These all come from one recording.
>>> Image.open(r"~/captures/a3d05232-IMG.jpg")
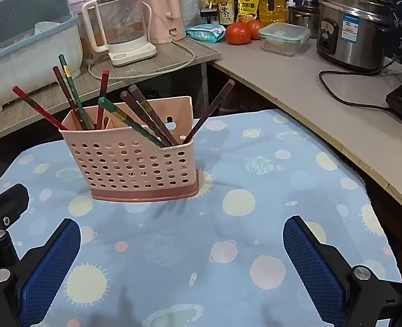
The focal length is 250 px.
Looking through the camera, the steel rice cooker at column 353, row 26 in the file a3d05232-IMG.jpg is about 52.6 cm away.
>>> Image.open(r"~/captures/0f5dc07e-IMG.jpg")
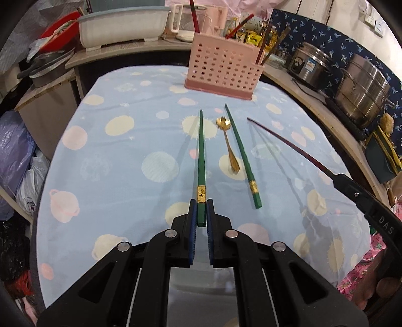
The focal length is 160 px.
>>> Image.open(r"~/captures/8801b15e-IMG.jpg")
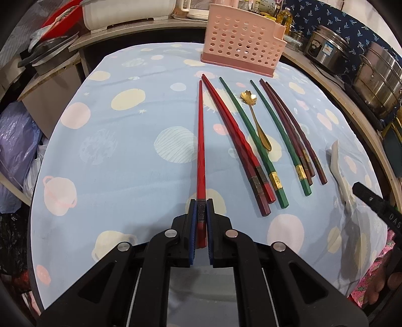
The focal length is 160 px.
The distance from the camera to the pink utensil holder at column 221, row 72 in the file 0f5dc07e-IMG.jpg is 31.9 cm.
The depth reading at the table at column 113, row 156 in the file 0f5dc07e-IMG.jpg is 18.9 cm.
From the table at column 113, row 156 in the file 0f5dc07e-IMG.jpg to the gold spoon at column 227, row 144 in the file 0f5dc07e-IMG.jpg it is 17.5 cm.
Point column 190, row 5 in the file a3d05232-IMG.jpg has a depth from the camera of 92.7 cm.
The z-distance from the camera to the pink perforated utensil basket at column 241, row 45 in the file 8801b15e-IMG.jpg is 25.3 cm.
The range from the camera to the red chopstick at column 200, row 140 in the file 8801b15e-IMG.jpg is 16.3 cm.
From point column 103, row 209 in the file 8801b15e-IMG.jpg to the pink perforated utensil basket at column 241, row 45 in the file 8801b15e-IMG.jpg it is 36.7 cm.
